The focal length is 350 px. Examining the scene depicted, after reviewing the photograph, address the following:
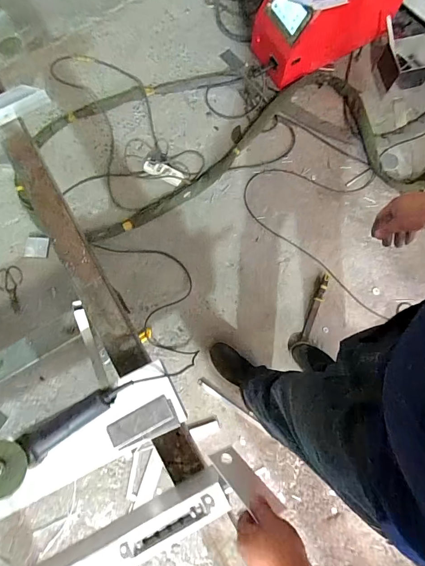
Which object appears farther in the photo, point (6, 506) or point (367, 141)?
point (367, 141)

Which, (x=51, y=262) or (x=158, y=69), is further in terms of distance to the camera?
(x=158, y=69)

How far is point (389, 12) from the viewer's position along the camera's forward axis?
1.630 metres

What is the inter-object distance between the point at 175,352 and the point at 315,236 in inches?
29.60

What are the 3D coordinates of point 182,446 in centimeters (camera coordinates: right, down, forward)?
(-7.4, 39.6, 85.0)

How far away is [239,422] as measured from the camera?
128.0 centimetres

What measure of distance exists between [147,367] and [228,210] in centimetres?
85.6

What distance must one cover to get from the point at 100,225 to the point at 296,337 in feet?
2.940

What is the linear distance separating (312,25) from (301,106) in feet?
1.025

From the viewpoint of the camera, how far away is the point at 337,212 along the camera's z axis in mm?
1533

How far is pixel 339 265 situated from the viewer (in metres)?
1.442

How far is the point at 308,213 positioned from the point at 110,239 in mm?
843

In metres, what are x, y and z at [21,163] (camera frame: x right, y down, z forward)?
(-0.553, -0.347, 0.985)

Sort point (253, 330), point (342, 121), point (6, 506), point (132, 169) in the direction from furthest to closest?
point (342, 121), point (132, 169), point (253, 330), point (6, 506)

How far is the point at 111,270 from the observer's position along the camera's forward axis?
1.384m

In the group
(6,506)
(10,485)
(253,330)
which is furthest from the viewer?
(253,330)

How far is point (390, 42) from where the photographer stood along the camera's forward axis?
168.9 centimetres

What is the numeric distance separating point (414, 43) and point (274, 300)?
1.448m

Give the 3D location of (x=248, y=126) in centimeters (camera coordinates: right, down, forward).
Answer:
(16.5, -73.0, 161.3)

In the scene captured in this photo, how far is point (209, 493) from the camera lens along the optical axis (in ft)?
2.253

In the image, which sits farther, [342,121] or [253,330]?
[342,121]

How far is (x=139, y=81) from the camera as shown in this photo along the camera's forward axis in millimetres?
1615

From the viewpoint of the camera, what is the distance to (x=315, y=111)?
1.659 m
